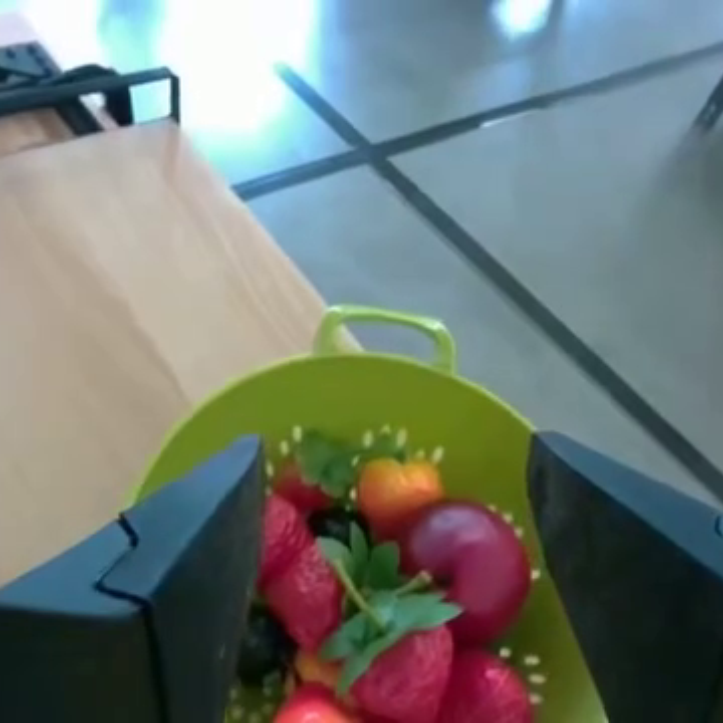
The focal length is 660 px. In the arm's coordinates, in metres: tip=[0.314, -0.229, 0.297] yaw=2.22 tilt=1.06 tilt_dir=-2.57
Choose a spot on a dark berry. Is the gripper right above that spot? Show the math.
Dark berry: pixel (266, 651)
Where the gripper would land: (335, 644)
Offset right in the image ≈ -0.019 m
Offset up in the image ≈ 0.005 m
Image right, in the arm's axes = (cos(yaw), sin(yaw)) = (cos(2.22), sin(2.22)) = (-0.605, 0.797)
Image up, in the arm's axes = (-sin(yaw), cos(yaw)) = (-0.797, -0.605)
Move = offset right × image right + offset up × image up = -0.019 × (-0.605, 0.797) + 0.005 × (-0.797, -0.605) = (0.008, -0.018) m
New position = tip + move = (0.314, -0.229) + (0.008, -0.018) = (0.322, -0.247) m
Distance to move = √(0.008² + (-0.018)²) = 0.01970 m
Lined up (within 0.02 m)? 0.01970 < 0.02, so yes
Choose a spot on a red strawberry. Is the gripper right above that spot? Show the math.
Red strawberry: pixel (476, 671)
Where the gripper would land: (335, 644)
Offset right in the image ≈ 0.040 m
Offset up in the image ≈ -0.005 m
Image right, in the arm's axes = (cos(yaw), sin(yaw)) = (cos(2.22), sin(2.22)) = (-0.605, 0.797)
Image up, in the arm's axes = (-sin(yaw), cos(yaw)) = (-0.797, -0.605)
Move = offset right × image right + offset up × image up = 0.040 × (-0.605, 0.797) + (-0.005) × (-0.797, -0.605) = (-0.020, 0.035) m
New position = tip + move = (0.314, -0.229) + (-0.020, 0.035) = (0.294, -0.194) m
Distance to move = √((-0.020)² + 0.035²) = 0.040 m
Lined up (within 0.02 m)? 0.040 ≥ 0.02, so no
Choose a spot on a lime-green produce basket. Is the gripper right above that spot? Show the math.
Lime-green produce basket: pixel (342, 392)
Where the gripper would land: (335, 644)
Offset right in the image ≈ 0.001 m
Offset up in the image ≈ 0.091 m
Image right, in the arm's axes = (cos(yaw), sin(yaw)) = (cos(2.22), sin(2.22)) = (-0.605, 0.797)
Image up, in the arm's axes = (-sin(yaw), cos(yaw)) = (-0.797, -0.605)
Move = offset right × image right + offset up × image up = 0.001 × (-0.605, 0.797) + 0.091 × (-0.797, -0.605) = (-0.073, -0.054) m
New position = tip + move = (0.314, -0.229) + (-0.073, -0.054) = (0.241, -0.283) m
Distance to move = √((-0.073)² + (-0.054)²) = 0.091 m
Lined up (within 0.02 m)? 0.091 ≥ 0.02, so no
